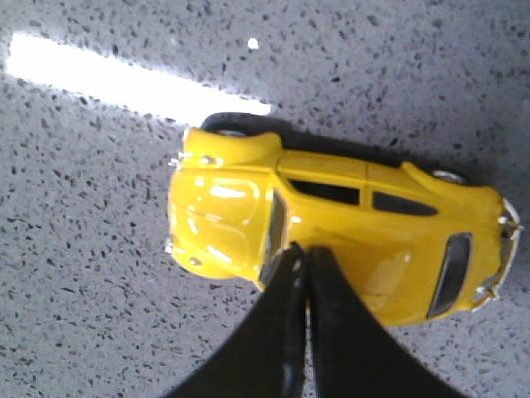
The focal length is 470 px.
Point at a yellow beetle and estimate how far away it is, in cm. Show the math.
Pixel: (423, 242)
Edge pixels: (171, 185), (506, 271)
Size in the image = √((506 - 171)² + (271 - 185)²) = 346 px
True size ≈ 10.4 cm
Depth = focal length · true size / size in the image = 470 · 10.4 / 346 = 14.1 cm
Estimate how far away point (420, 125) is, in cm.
15.2
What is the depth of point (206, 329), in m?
0.177
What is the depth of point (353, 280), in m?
0.125
